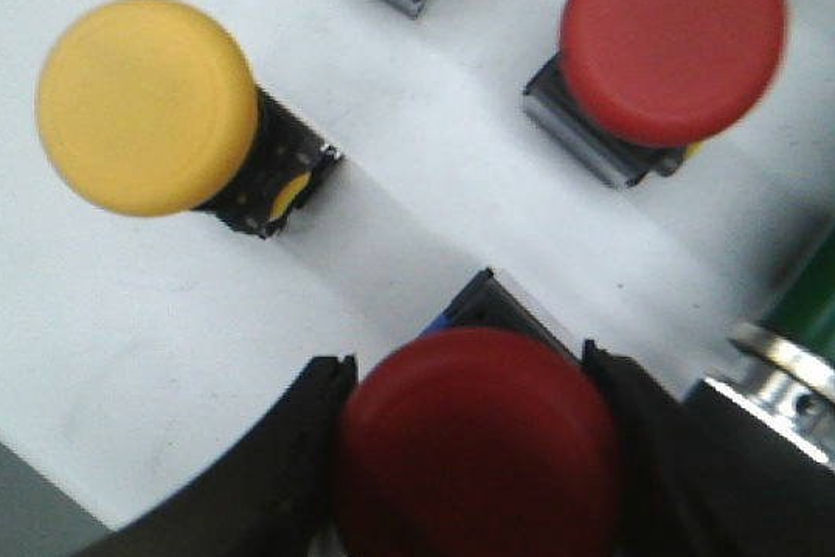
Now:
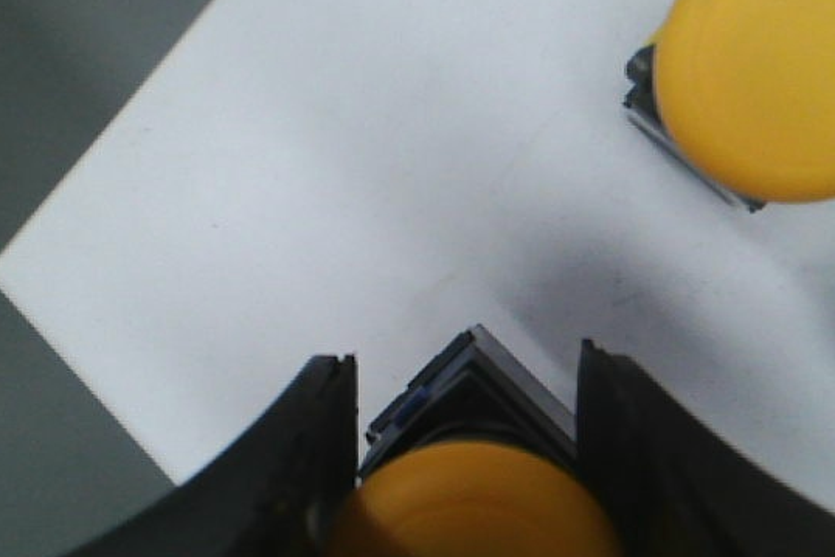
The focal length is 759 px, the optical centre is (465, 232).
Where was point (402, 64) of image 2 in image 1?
out of view
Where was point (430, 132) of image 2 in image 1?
out of view
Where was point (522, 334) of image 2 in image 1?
hidden
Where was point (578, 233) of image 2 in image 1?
[289, 63]
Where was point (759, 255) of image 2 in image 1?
[443, 59]
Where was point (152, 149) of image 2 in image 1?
out of view
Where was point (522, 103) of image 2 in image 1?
out of view
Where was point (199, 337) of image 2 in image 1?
out of view
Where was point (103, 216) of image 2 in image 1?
out of view
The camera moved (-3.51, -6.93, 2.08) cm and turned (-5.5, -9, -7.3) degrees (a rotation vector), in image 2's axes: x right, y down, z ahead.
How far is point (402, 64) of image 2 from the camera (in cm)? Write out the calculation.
Same point in image 1: out of view, so can't triangulate
Estimated depth ~ 19.0 cm
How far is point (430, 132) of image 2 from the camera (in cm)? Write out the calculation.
Same point in image 1: out of view, so can't triangulate
Estimated depth ~ 19.0 cm
